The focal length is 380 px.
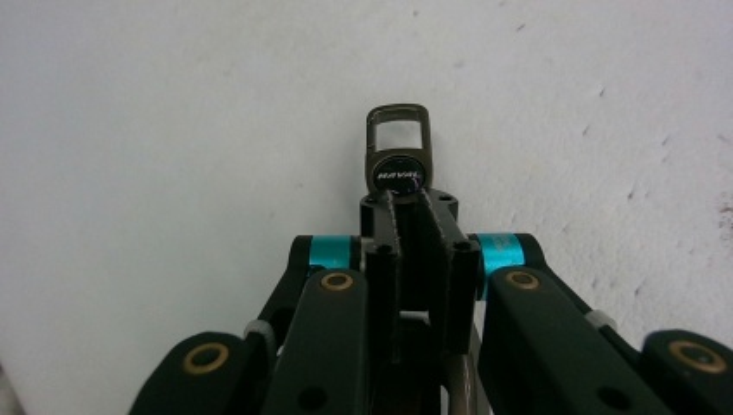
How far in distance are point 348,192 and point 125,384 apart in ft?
0.307

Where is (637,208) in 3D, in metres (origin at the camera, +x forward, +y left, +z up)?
(0.128, -0.093, -0.001)

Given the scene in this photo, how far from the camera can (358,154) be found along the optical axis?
0.457ft

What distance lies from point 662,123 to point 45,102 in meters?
0.242

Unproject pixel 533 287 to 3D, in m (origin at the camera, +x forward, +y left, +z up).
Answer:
(0.069, -0.031, -0.015)

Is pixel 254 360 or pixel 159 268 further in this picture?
pixel 159 268

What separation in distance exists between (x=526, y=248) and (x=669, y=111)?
0.107 metres

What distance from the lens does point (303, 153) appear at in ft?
0.460

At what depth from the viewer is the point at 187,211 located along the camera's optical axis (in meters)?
0.135

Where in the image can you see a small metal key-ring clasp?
(398, 156)

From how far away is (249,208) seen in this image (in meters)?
0.134

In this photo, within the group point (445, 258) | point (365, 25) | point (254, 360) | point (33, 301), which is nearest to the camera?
point (254, 360)

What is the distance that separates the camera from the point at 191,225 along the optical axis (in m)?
0.133

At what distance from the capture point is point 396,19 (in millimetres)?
159

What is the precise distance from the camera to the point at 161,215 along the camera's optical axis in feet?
0.441

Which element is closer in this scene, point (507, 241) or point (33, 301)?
point (507, 241)

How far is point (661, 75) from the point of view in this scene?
14.5 cm

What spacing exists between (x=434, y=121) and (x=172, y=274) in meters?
0.108
